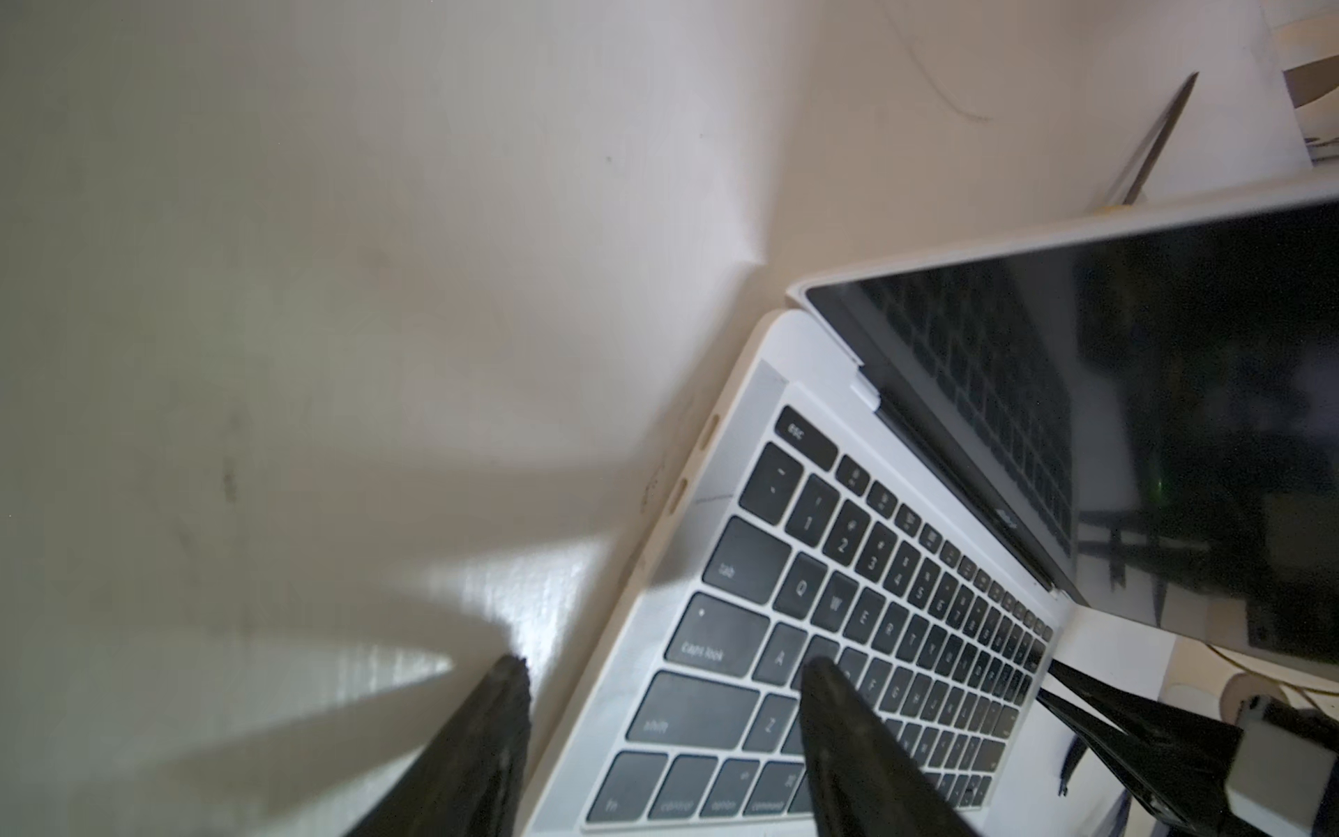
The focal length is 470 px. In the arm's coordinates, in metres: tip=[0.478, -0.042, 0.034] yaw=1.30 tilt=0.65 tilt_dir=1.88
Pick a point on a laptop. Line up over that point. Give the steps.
Laptop: at (904, 460)
Spot straight below the gripper: (638, 647)
Offset right in the image ≈ 0.095 m
Offset up in the image ≈ 0.029 m
Image right, in the arm's axes = (cos(yaw), sin(yaw)) = (cos(1.30), sin(1.30)) = (0.267, 0.964)
Image up, in the arm's axes = (-sin(yaw), cos(yaw)) = (-0.964, 0.267)
Move = offset right * image right + offset up * image up = 0.095 * (0.267, 0.964) + 0.029 * (-0.964, 0.267) = (-0.003, 0.099) m
New position = tip + move = (0.478, -0.042) + (-0.003, 0.099) = (0.475, 0.057) m
Length of the move = sqrt((-0.003)^2 + 0.099^2) = 0.099 m
Lined up to begin with (within 0.02 m)? 0.099 >= 0.02, so no
